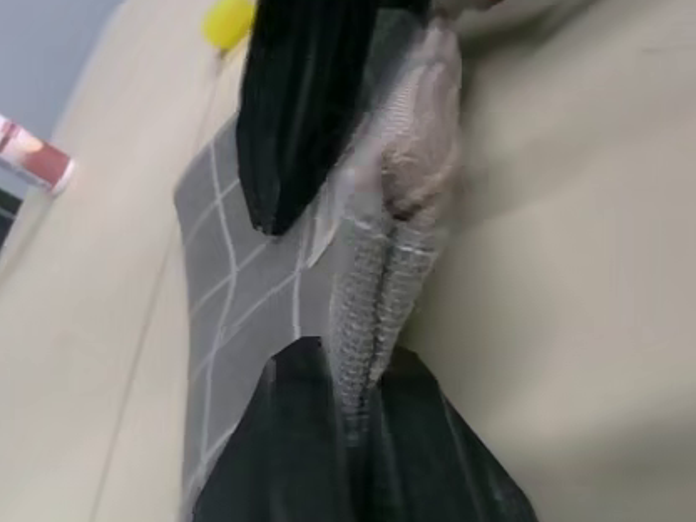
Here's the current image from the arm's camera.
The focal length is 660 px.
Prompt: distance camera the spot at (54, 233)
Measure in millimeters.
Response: It's 483 mm away.

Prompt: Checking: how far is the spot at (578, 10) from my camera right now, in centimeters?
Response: I'd estimate 16.6 cm.

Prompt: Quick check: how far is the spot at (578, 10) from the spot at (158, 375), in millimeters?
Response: Approximately 176 mm.

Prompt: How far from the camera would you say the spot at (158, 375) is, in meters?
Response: That's 0.239 m.

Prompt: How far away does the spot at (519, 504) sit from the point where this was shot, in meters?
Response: 0.066 m from the camera.

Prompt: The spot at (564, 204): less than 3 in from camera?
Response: no

